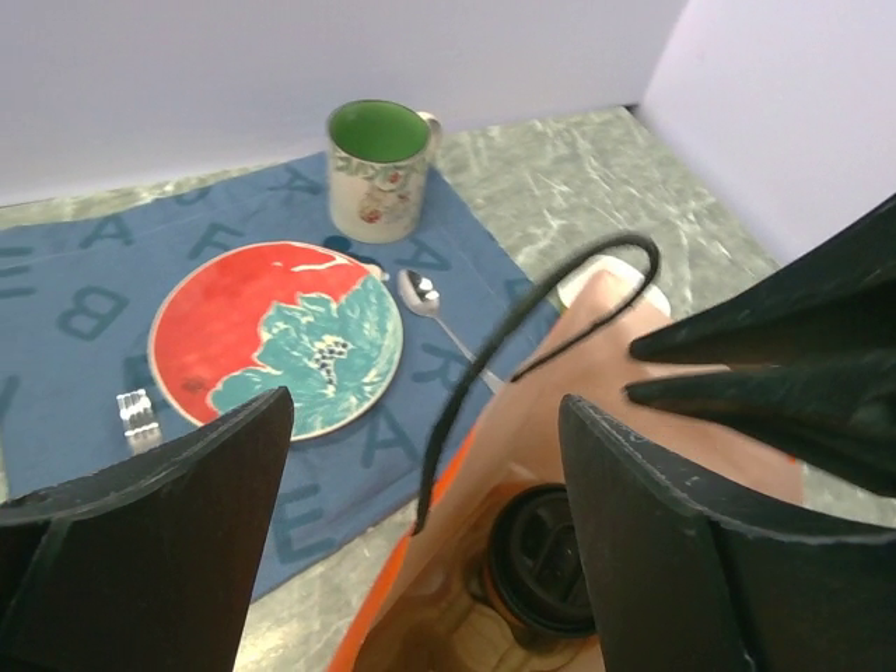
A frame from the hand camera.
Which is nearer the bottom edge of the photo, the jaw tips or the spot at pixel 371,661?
the spot at pixel 371,661

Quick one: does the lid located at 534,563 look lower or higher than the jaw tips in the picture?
lower

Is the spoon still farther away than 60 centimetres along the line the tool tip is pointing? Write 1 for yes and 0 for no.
0

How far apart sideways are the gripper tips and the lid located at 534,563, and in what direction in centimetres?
right by 6

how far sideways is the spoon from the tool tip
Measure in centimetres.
left by 3

